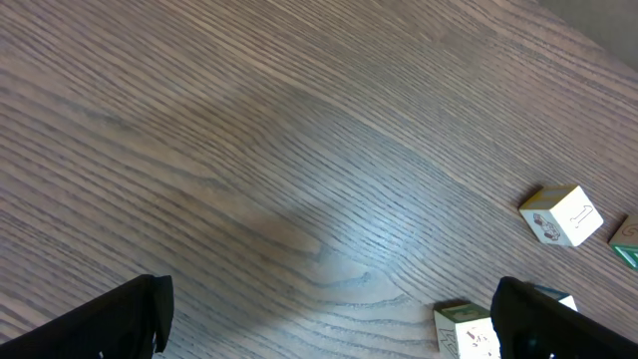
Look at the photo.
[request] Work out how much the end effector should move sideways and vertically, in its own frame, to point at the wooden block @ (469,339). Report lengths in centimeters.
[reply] To line the gripper up with the wooden block @ (469,339) in its own frame, it should move 9.1 cm right and 10.2 cm down.
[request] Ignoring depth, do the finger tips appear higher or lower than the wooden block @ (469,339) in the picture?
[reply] In the picture, the finger tips appear higher than the wooden block @ (469,339).
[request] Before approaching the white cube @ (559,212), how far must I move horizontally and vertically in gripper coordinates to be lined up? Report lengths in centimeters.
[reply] To line the gripper up with the white cube @ (559,212) in its own frame, it should move 15.8 cm right and 4.0 cm down.
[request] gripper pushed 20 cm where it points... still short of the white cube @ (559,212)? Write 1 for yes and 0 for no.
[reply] 0
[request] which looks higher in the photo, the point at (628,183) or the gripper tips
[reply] In the photo, the point at (628,183) appears higher than the gripper tips.
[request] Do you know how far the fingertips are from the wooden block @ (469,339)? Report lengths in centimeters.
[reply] The fingertips are 15.0 cm from the wooden block @ (469,339).
